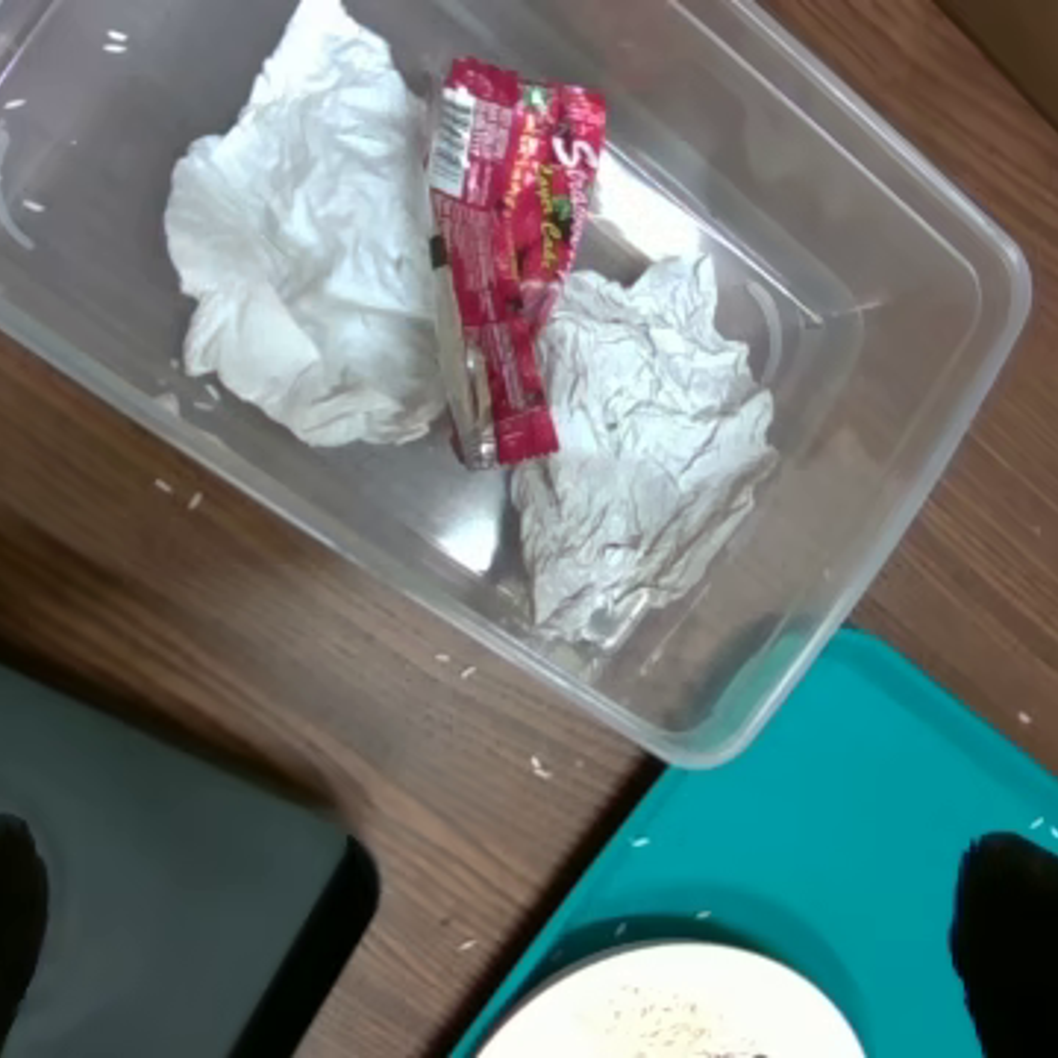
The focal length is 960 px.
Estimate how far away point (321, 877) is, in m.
0.361
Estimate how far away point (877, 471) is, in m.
0.301
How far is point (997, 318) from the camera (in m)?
0.289
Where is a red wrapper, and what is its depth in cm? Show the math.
Location: (515, 151)
Opposite edges: (468, 462), (525, 81)
Span in pixels = √((525 − 468)² + (462 − 81)²) = 385 px
Real span ≈ 13.3 cm
Distance = focal length × real span / span in pixels = 960 × 13.3 / 385 = 33.2 cm
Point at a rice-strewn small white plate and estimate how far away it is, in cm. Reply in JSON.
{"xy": [665, 1000], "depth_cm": 39.0}
